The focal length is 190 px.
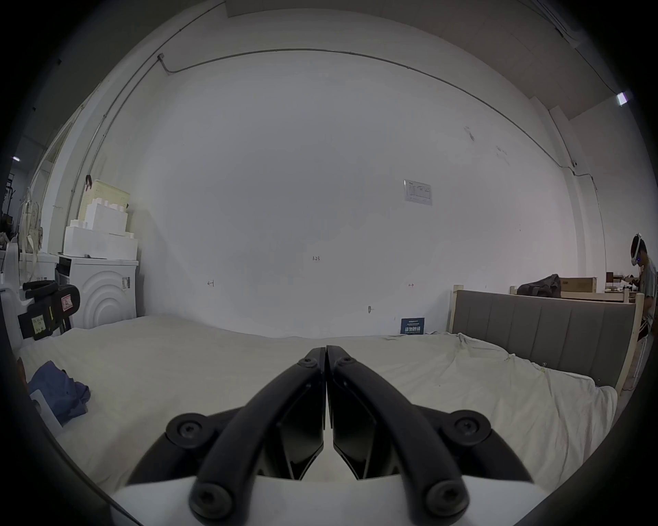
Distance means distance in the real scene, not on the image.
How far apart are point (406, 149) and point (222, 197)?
1.344 metres

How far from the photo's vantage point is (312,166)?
114.9 centimetres

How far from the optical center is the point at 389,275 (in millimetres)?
1169

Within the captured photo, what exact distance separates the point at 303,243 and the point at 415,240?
0.726m

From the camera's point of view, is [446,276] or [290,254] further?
[446,276]

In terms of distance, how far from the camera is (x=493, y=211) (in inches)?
50.80

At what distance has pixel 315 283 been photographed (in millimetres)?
1122

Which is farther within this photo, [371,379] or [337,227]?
[337,227]

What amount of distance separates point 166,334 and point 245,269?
1.928 feet

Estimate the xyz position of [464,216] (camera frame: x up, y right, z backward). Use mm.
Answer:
(368, 1052, -1251)

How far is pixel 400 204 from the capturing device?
3.927ft

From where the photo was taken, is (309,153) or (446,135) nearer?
(309,153)

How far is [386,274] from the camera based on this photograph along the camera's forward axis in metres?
1.167

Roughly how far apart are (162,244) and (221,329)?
74.6 cm

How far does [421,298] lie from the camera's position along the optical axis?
1.184 meters

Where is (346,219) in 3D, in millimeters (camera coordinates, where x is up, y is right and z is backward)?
(268, 107, -1157)

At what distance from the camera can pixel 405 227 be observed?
119.4cm
